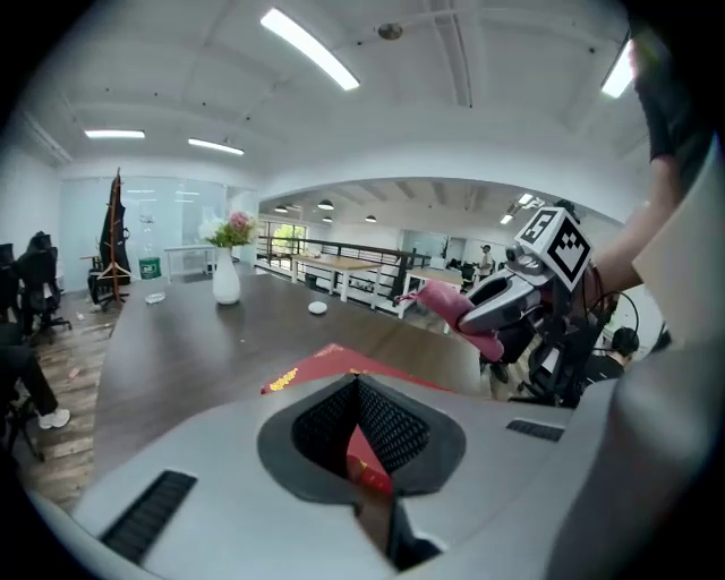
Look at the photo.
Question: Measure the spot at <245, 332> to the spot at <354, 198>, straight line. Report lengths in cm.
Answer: 490.0 cm

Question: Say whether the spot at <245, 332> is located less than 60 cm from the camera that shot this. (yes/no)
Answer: yes

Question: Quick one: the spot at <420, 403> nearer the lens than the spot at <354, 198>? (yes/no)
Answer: yes

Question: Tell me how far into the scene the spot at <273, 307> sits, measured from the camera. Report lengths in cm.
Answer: 58.4 cm

